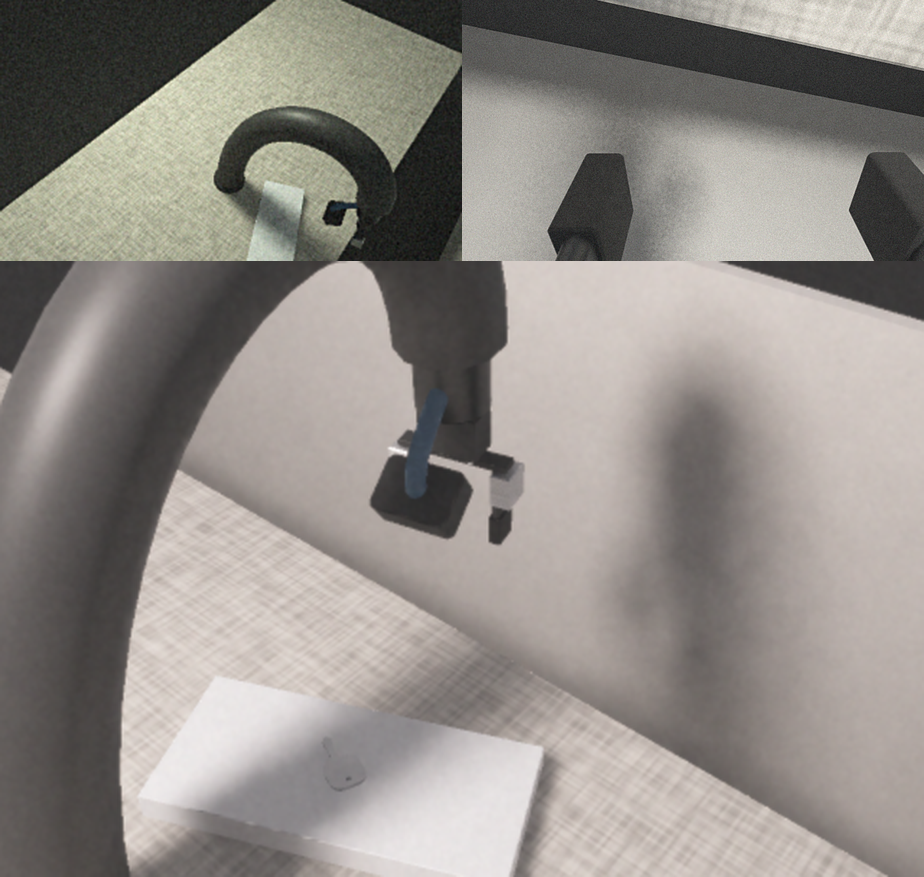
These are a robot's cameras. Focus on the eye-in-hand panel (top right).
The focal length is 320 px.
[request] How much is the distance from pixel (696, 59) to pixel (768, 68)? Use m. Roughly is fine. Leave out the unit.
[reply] 0.20
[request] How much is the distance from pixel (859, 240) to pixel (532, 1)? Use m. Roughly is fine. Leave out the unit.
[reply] 0.86
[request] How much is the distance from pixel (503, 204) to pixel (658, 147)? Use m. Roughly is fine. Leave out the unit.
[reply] 0.25
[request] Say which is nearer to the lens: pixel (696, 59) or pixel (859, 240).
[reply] pixel (859, 240)
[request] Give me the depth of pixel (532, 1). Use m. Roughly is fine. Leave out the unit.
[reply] 0.77
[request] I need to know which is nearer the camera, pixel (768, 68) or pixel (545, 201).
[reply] pixel (545, 201)
